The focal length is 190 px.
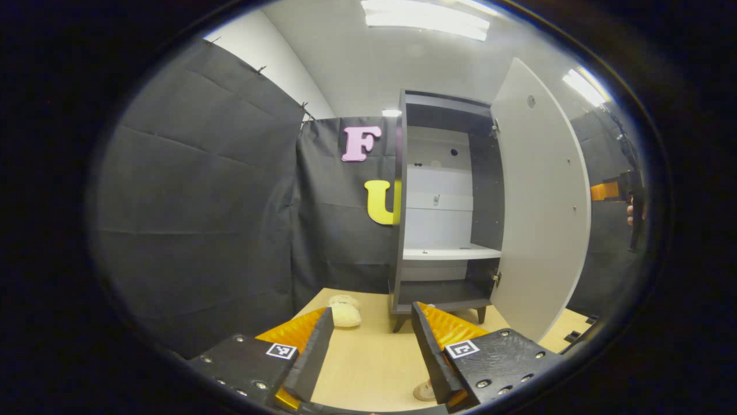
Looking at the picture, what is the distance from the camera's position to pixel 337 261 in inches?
43.09

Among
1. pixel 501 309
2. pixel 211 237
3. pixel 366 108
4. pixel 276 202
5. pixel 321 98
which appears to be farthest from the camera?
pixel 366 108

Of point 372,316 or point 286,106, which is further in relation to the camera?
point 286,106

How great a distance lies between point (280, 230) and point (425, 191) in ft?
2.936

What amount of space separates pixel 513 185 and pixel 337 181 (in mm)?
1029

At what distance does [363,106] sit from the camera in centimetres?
311.2

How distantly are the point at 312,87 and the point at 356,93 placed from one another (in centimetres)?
82.1

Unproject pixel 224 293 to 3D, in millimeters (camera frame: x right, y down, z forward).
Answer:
(-658, 444, 561)

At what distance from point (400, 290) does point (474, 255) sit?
32.9cm

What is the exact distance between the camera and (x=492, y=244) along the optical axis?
574 mm

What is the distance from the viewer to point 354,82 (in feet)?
7.706

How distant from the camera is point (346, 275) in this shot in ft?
3.527

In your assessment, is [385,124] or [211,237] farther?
[385,124]

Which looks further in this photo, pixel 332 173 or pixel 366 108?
pixel 366 108

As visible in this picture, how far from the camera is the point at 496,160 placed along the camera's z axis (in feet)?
1.884

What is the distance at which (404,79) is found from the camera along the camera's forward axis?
6.946 feet

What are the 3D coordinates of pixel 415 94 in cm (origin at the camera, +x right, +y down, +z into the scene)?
(18.6, -50.2, 57.9)

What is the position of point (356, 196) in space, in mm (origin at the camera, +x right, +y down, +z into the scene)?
(-75, -79, 1192)

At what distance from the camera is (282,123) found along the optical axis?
1.092 m

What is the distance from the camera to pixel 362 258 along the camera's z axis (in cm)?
108.7

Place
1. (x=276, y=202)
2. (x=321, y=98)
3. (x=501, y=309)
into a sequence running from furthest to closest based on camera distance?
1. (x=321, y=98)
2. (x=276, y=202)
3. (x=501, y=309)

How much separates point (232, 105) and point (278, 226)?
0.873m

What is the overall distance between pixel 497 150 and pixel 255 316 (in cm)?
145.5
